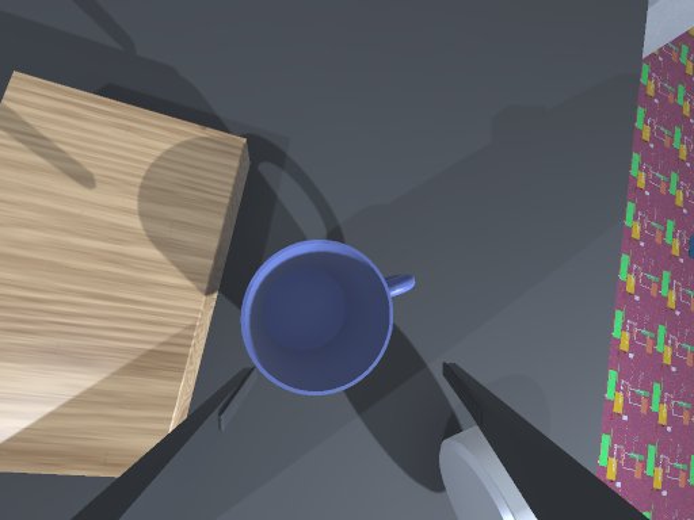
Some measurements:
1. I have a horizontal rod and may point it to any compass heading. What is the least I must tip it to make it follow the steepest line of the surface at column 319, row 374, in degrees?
87
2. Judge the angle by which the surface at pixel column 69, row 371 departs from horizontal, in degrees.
0
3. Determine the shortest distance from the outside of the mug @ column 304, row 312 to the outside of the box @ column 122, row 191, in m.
0.026
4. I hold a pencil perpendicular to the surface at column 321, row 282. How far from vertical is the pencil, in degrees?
1
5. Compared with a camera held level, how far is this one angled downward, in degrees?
74
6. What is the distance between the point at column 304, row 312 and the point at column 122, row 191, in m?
0.136
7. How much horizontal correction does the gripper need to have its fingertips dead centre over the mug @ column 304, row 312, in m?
0.023
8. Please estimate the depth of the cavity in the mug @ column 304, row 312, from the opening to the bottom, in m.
0.075
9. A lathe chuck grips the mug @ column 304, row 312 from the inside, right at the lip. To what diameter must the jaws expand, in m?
0.075
